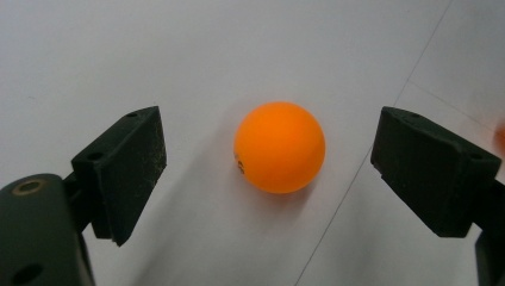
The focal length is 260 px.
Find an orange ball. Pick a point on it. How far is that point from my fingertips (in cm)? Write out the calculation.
Where the fingertips would meet: at (263, 132), depth: about 10.8 cm
Orange ball: at (279, 150), depth: about 9.7 cm
Ahead = object depth - fingertip depth = 9.7 - 10.8 = -1.1 cm
Right of the fingertips: about 0.5 cm
Down from the fingertips: about 0.7 cm
Total distance = sqrt(ahead^2 + right^2 + down^2) = sqrt((-1.1)^2 + 0.5^2 + 0.7^2) = 1.4 cm
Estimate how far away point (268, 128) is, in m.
0.099
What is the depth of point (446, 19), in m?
0.196
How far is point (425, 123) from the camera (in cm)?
8.1
